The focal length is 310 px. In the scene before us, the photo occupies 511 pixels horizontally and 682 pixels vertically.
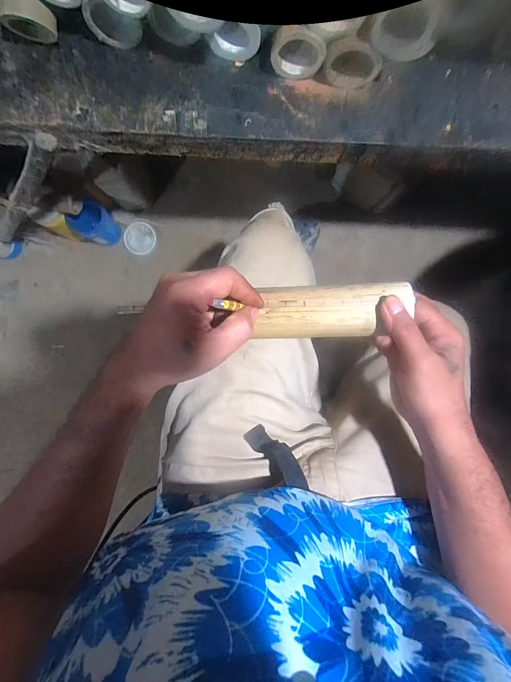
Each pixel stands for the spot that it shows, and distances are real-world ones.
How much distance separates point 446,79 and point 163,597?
0.528m

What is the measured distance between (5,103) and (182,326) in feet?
1.168

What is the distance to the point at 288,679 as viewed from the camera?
16.5 cm

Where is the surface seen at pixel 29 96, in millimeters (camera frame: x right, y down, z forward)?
(-248, -267, 342)

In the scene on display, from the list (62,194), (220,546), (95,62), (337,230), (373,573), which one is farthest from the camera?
(337,230)

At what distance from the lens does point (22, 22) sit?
313 millimetres

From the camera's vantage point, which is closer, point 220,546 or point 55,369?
point 220,546

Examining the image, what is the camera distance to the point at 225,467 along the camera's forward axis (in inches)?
13.64

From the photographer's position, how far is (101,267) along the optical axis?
34.09 inches

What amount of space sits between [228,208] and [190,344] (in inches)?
29.42

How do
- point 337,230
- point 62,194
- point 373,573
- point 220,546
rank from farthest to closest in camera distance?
point 337,230 → point 62,194 → point 373,573 → point 220,546

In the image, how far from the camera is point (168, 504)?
0.361m

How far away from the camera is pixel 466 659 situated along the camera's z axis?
18.4cm

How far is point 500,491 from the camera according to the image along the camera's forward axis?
0.862ft

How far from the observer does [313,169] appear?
818 mm

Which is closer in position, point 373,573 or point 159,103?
point 373,573

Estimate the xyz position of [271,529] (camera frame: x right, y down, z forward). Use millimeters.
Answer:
(12, 144, 240)

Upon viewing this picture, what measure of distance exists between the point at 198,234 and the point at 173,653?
0.869m

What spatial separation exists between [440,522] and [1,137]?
0.631 metres

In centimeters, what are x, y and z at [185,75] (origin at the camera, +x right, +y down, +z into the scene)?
(-7.7, -29.1, 34.3)

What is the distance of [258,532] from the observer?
23.3cm

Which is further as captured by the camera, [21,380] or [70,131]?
[21,380]

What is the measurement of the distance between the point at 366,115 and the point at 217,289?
283 mm
